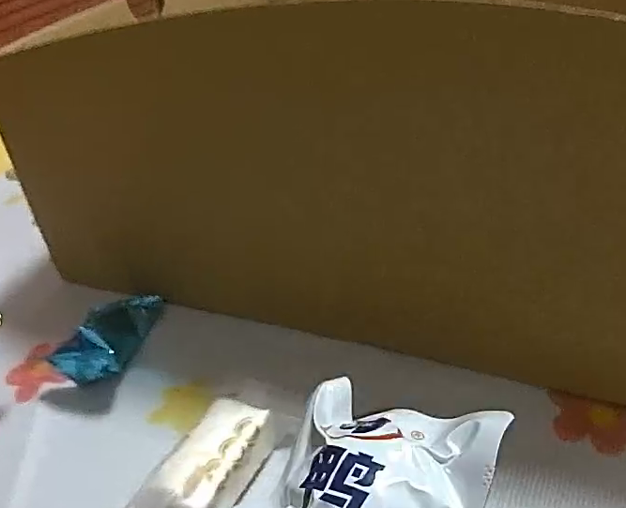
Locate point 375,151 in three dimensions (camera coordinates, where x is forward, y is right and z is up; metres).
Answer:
(0.155, 0.017, 0.028)

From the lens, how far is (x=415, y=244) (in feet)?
0.55

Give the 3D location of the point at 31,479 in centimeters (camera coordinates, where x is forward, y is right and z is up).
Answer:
(17.1, -9.9, -7.2)

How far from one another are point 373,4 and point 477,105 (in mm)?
35

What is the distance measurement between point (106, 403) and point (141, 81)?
11.4 cm

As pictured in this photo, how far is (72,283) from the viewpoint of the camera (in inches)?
10.72

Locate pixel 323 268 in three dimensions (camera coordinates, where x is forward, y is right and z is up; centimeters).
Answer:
(19.0, 0.3, -0.5)

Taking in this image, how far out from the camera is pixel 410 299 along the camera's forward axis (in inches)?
7.14

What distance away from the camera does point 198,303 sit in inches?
9.19

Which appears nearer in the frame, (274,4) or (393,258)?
(274,4)

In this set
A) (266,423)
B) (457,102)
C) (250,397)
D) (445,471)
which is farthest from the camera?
(250,397)

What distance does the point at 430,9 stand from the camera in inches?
4.91

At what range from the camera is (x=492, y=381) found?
18.2 cm

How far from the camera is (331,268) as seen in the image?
189 mm

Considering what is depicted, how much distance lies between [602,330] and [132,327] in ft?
0.56

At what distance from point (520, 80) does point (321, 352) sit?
0.12 m

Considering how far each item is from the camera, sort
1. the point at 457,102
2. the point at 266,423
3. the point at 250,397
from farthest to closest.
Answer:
the point at 250,397 > the point at 266,423 > the point at 457,102

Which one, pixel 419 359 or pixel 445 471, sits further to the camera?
pixel 419 359

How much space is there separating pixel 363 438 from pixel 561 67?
9.4 cm

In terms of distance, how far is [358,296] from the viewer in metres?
0.19

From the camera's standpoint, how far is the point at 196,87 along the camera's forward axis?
0.17 meters

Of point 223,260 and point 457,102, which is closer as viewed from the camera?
point 457,102

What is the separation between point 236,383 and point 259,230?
5.4 centimetres
